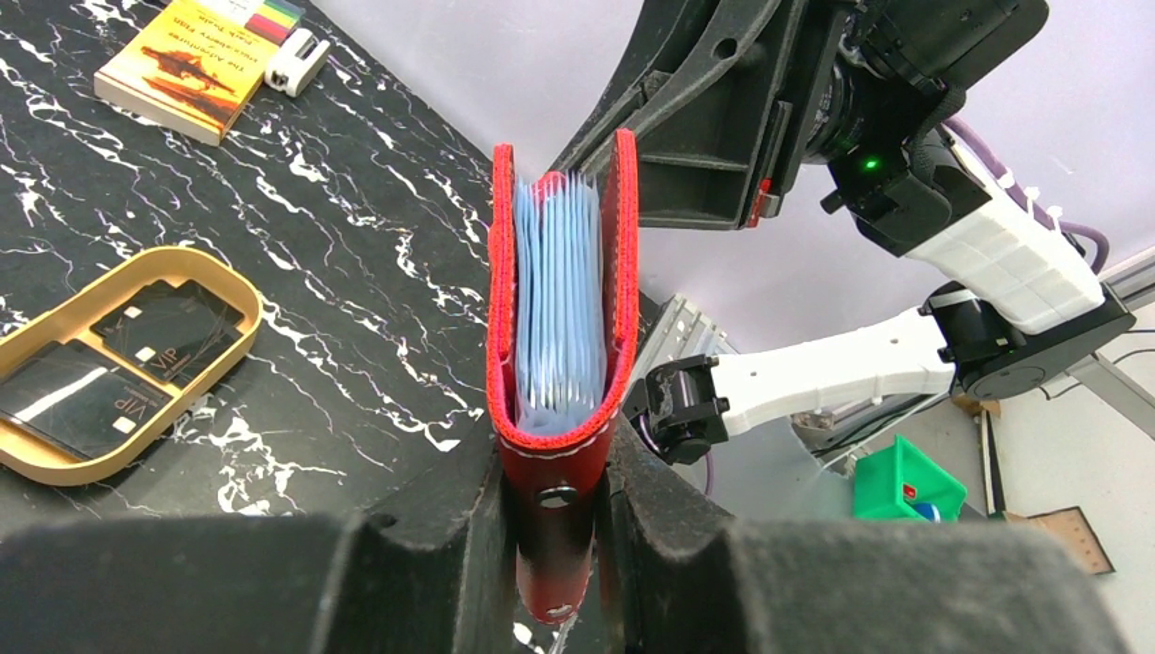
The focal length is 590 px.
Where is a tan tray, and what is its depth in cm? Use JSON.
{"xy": [245, 293], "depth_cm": 48.5}
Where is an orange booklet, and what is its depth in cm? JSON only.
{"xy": [191, 61], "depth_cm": 59.7}
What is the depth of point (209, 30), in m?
0.632
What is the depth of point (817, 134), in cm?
26.6
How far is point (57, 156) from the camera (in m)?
0.494
